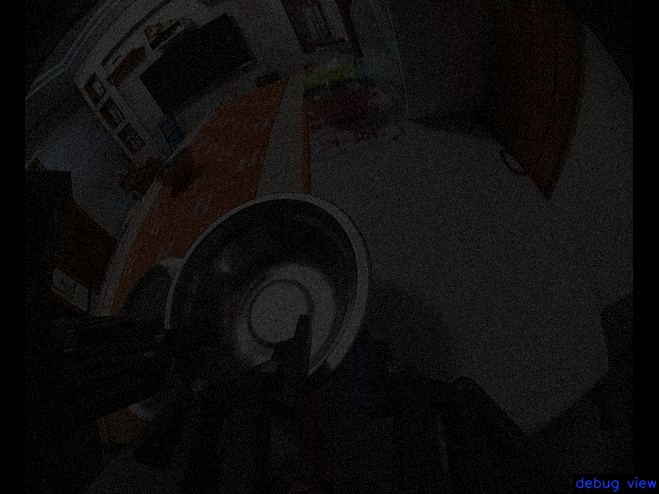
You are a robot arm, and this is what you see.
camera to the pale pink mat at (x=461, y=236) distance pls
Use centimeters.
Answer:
19.2 centimeters
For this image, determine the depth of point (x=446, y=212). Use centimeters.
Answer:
21.0 centimeters
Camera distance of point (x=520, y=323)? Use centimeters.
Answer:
13.7 centimeters
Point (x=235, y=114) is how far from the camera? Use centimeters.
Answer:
62.8 centimeters
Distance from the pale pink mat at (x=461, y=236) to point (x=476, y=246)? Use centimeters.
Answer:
1.8 centimeters
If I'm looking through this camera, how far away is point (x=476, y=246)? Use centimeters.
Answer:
18.3 centimeters
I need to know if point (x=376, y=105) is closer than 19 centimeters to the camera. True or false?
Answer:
False
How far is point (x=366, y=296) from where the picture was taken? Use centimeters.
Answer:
10.8 centimeters
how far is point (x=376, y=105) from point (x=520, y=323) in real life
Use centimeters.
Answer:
42.7 centimeters
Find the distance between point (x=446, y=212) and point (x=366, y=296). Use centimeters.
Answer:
15.7 centimeters
